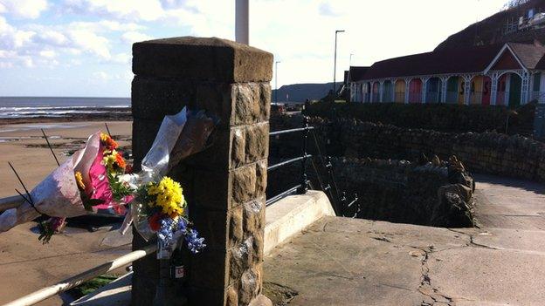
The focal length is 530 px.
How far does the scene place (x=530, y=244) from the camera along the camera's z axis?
231 inches

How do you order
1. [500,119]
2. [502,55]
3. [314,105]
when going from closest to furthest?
[500,119] → [502,55] → [314,105]

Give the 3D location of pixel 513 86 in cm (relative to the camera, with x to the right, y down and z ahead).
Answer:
(1484, -408, 3238)

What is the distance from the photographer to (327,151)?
3011 centimetres

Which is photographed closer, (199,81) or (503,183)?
(199,81)

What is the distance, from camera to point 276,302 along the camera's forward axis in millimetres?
3924

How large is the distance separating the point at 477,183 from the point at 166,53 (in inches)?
557

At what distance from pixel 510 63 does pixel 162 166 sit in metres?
33.1

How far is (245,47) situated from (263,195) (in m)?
1.09

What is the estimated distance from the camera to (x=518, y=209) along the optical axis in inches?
415

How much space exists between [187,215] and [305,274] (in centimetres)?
166

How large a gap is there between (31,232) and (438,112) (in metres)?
25.6

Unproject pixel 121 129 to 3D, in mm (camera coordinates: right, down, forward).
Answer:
(-13525, -2117, 47281)

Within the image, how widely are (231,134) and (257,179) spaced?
560 millimetres

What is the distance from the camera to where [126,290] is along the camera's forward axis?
3.82m

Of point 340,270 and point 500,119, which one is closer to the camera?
point 340,270

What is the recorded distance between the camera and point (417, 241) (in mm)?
5707

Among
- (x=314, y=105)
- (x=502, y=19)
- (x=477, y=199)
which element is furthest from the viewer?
(x=502, y=19)

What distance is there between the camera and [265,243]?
491cm

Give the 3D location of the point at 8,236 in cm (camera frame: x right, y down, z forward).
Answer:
(-506, 161, 1009)

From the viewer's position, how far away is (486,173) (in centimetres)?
1856

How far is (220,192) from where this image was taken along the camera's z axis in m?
3.23

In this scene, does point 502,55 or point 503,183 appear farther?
point 502,55
